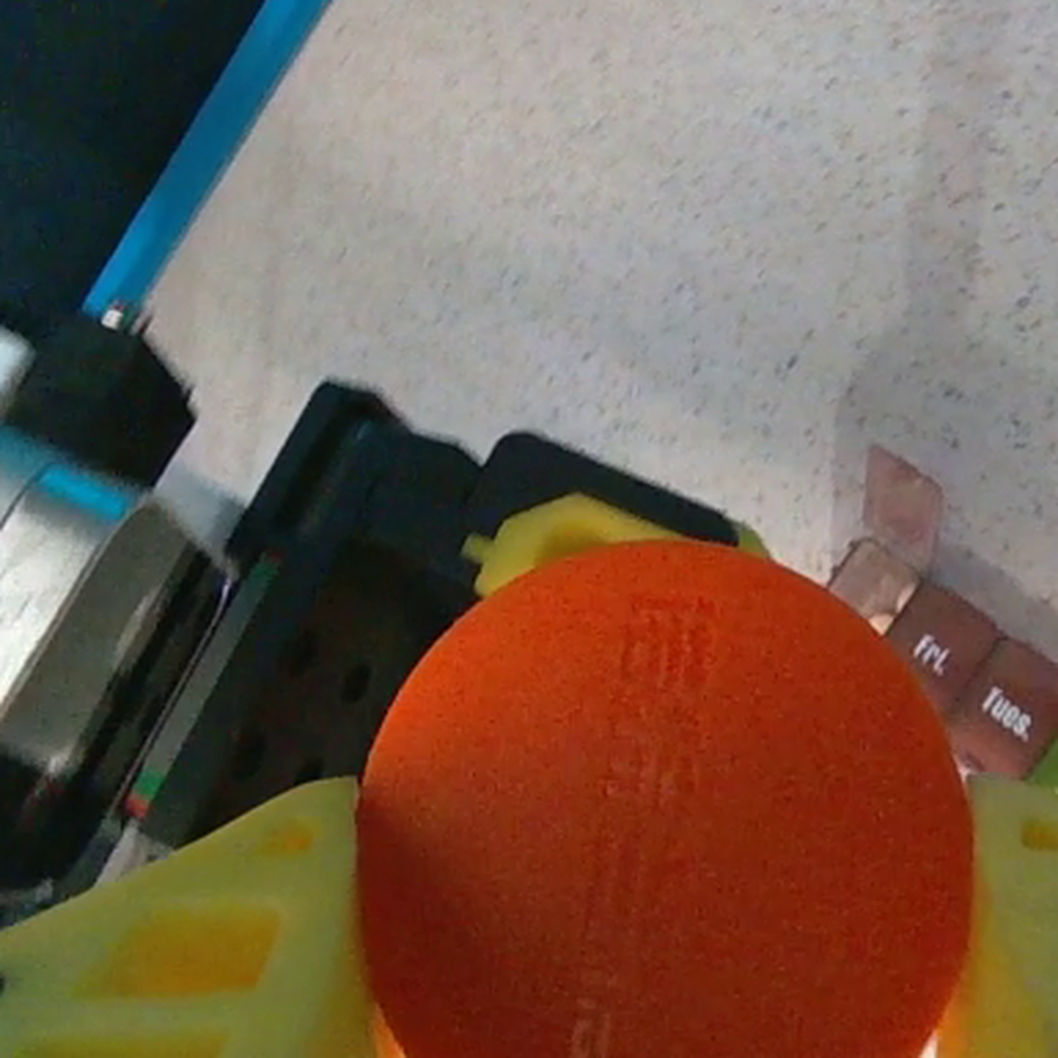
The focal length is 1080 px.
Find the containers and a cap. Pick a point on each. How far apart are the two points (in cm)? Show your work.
Containers: at (1009, 691), depth ≈ 31.4 cm
Cap: at (666, 842), depth ≈ 7.6 cm
Gap across the image ≈ 11.1 cm
Depth gap = 31.4 - 7.6 = 23.8 cm
Straight-line distance = sqrt(gap across the image^2 + depth gap^2) = sqrt(11.1^2 + 23.8^2) = 26.3 cm
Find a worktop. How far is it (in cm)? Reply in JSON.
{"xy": [872, 114], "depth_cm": 42.1}
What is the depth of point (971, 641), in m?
0.324
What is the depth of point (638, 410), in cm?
43.7
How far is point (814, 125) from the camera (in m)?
0.433
